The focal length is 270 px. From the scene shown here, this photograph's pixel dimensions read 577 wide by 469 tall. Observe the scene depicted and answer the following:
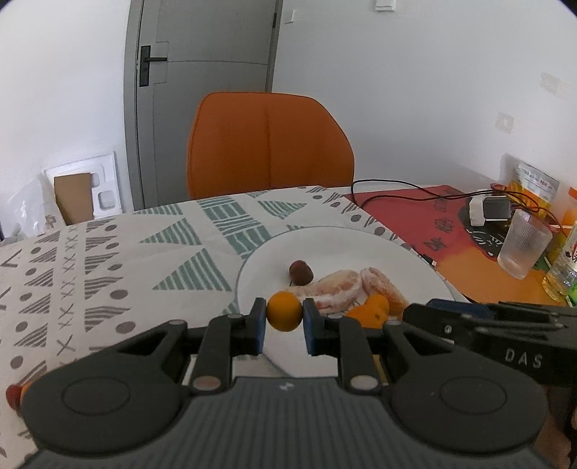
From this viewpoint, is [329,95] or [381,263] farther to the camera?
[329,95]

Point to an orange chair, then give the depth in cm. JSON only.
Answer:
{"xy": [268, 144], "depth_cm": 69.1}

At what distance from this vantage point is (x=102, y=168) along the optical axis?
3.940 ft

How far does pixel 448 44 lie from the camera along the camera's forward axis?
1.812 ft

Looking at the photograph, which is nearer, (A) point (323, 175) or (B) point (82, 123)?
(A) point (323, 175)

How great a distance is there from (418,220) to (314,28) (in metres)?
1.18

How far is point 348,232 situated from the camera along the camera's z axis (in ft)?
1.00

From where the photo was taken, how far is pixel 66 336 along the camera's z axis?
0.17m

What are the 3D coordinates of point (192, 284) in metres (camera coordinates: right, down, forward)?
(-0.093, 0.043, 0.252)

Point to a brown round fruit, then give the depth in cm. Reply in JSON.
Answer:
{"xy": [301, 272], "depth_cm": 25.8}

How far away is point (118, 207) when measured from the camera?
4.448 ft

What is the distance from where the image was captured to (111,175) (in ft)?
4.09

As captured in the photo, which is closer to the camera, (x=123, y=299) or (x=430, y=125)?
(x=123, y=299)

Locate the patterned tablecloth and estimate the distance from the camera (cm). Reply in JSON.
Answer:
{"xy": [108, 271], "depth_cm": 24.6}

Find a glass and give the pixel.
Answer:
(522,248)

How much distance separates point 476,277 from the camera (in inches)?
13.01

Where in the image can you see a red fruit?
(13, 395)

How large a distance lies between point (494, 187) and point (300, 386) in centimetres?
68.5

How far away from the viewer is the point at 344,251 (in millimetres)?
296

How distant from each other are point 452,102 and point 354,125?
0.46 meters

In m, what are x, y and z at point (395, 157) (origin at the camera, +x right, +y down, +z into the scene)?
(0.399, -0.305, 0.894)

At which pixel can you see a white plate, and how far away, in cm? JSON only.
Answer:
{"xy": [360, 248], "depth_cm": 29.8}

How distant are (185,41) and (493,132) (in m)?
1.47
